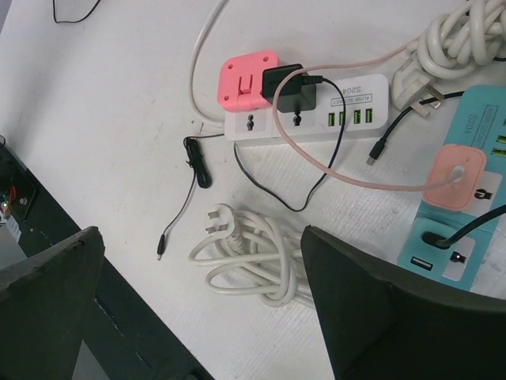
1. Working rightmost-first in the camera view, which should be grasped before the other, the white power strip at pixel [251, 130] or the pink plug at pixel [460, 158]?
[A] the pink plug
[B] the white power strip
A
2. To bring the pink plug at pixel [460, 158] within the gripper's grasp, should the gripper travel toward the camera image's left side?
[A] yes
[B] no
B
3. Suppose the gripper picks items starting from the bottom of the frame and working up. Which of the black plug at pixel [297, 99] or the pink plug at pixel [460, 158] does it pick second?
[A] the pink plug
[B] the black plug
B
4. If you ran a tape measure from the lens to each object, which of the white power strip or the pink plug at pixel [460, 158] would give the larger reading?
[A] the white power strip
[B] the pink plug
A
